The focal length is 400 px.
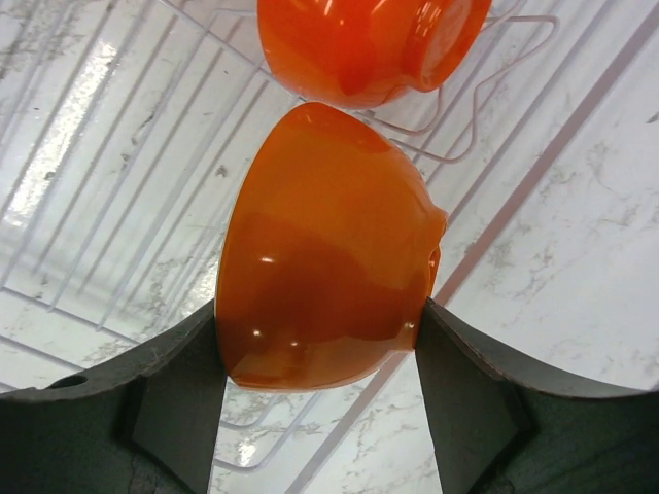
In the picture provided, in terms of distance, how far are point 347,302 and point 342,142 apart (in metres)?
0.049

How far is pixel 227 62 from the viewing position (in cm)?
24.0

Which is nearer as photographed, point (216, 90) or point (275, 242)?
point (275, 242)

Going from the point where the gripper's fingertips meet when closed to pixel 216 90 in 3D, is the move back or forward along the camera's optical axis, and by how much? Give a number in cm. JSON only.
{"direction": "forward", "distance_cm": 9.5}

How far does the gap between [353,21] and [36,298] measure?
0.856 ft

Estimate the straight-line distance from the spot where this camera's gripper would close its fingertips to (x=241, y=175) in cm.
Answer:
14.2

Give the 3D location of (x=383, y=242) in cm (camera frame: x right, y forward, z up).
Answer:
(1.6, 11.7, 0.2)

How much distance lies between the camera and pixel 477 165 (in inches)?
11.48

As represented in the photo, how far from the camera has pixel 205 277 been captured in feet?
0.919

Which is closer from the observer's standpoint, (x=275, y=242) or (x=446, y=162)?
(x=275, y=242)

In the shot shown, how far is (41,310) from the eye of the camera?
0.875 ft

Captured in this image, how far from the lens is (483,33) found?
262 mm

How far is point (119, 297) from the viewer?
0.274 metres

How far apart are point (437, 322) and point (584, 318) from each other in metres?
0.318

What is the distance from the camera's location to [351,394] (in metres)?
0.336

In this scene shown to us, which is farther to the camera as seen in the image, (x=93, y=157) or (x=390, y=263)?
(x=93, y=157)

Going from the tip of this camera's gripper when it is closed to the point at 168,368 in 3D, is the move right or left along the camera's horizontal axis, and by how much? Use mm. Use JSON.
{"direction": "left", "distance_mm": 32}

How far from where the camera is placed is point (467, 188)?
0.296 m

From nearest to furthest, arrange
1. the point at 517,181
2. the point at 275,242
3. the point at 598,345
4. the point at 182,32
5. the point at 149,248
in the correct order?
the point at 275,242 < the point at 182,32 < the point at 149,248 < the point at 517,181 < the point at 598,345

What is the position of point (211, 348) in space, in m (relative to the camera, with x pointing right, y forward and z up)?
(-0.034, 0.117, -0.029)

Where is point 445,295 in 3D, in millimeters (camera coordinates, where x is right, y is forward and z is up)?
(94, 323, -38)

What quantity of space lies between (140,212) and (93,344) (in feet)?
0.339

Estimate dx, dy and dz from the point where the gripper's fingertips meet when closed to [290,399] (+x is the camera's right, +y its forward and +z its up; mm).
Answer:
(-28, 178, -103)

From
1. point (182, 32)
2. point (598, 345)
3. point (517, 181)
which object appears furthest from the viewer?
point (598, 345)

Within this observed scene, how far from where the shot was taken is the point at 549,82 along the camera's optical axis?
28.2 cm

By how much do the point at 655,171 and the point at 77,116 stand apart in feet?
1.383

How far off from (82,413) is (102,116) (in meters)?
0.229
